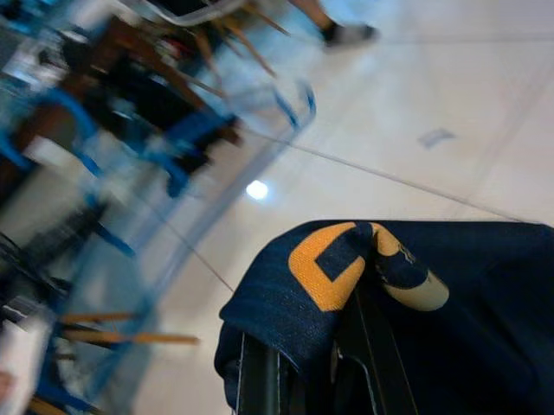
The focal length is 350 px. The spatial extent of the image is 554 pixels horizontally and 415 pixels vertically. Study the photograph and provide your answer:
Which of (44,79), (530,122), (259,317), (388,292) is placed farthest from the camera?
(44,79)

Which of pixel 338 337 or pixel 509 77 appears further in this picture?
pixel 509 77

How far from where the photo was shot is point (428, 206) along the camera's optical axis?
2.967 feet

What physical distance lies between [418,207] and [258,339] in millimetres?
927

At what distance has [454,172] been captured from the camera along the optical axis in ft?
2.97

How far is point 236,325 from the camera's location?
7.0 cm

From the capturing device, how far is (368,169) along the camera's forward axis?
3.476ft

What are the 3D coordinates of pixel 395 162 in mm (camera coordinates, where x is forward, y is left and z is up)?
(1016, -344, 117)

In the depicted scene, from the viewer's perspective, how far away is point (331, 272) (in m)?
0.07

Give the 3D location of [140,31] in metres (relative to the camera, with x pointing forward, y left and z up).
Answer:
(1.192, 0.457, 0.582)

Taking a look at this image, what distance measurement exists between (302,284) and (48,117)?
1.21m

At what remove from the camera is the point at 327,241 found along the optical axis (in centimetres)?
7.5

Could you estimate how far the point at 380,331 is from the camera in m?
0.07

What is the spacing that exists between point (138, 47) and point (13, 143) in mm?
492

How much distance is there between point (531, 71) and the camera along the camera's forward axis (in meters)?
0.91

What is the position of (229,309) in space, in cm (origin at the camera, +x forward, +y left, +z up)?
(8.3, 1.1, -2.5)

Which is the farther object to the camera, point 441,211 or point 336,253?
point 441,211

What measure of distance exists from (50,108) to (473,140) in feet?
3.93

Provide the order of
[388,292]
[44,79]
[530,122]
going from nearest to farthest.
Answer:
[388,292]
[530,122]
[44,79]

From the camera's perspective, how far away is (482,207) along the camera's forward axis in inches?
32.85

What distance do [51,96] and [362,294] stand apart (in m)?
1.25
